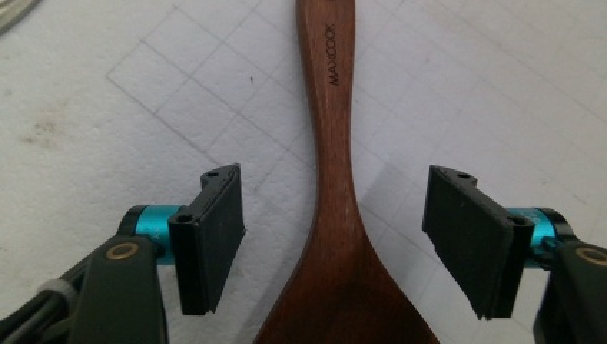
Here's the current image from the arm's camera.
From where the camera sits, does the surface at (109, 179) lie nearer than the surface at (413, 59)?
1) No
2) Yes
=> 2
Which is further off, the surface at (275, 208) or the surface at (528, 46)?
1) the surface at (528, 46)
2) the surface at (275, 208)
=> 1
How much more distant from the viewpoint is the surface at (30, 95) than the surface at (324, 327) in m?
=> 0.025 m.
Say the depth of the surface at (189, 318).
1) 0.054 m
2) 0.362 m
3) 0.192 m
4) 0.102 m
=> 4
